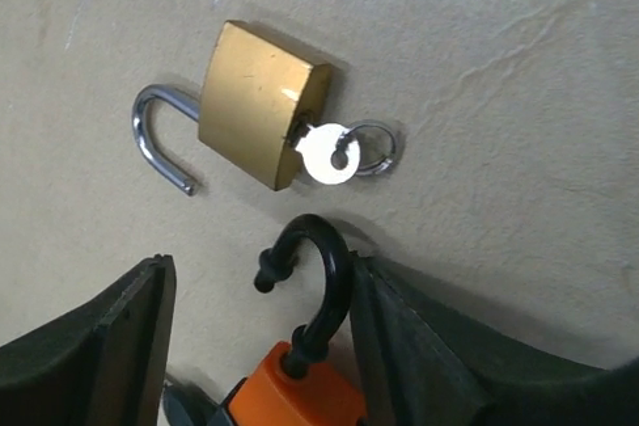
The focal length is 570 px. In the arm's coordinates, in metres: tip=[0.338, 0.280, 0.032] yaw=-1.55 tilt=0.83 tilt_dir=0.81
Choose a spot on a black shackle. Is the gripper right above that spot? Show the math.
Black shackle: pixel (308, 227)
Spot straight below the gripper: (294, 234)
Gap right in the picture ≈ 0.005 m
Gap up in the picture ≈ 0.004 m
Picture right, in the arm's axes = (cos(yaw), sin(yaw)) = (cos(-1.55), sin(-1.55)) = (0.021, -1.000)
Picture up, in the arm's axes = (-sin(yaw), cos(yaw)) = (1.000, 0.021)
Move = gap right × picture right + gap up × picture up = 0.005 × (0.021, -1.000) + 0.004 × (1.000, 0.021) = (0.004, -0.005) m
Target = tip + move = (0.338, 0.280) + (0.004, -0.005) = (0.342, 0.275) m
Distance to move = √(0.004² + (-0.005)²) = 0.006 m
Lined up (within 0.02 m)? 0.006 < 0.02, so yes
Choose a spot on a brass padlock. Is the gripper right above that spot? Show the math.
Brass padlock: pixel (262, 97)
Spot straight below the gripper: (294, 234)
Gap right in the picture ≈ -0.005 m
Gap up in the picture ≈ 0.039 m
Picture right, in the arm's axes = (cos(yaw), sin(yaw)) = (cos(-1.55), sin(-1.55)) = (0.021, -1.000)
Picture up, in the arm's axes = (-sin(yaw), cos(yaw)) = (1.000, 0.021)
Move = gap right × picture right + gap up × picture up = -0.005 × (0.021, -1.000) + 0.039 × (1.000, 0.021) = (0.039, 0.006) m
Target = tip + move = (0.338, 0.280) + (0.039, 0.006) = (0.377, 0.286) m
Distance to move = √(0.039² + 0.006²) = 0.039 m
Lined up (within 0.02 m)? 0.039 ≥ 0.02, so no
